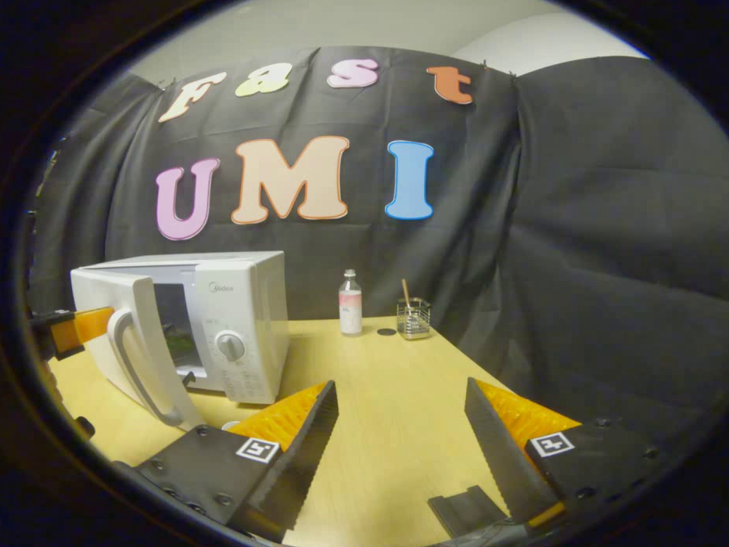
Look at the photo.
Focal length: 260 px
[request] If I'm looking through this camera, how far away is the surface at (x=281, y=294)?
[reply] The depth is 503 millimetres.
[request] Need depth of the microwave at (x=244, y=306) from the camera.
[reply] Approximately 286 millimetres.
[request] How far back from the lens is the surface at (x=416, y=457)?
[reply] 211 millimetres or so.
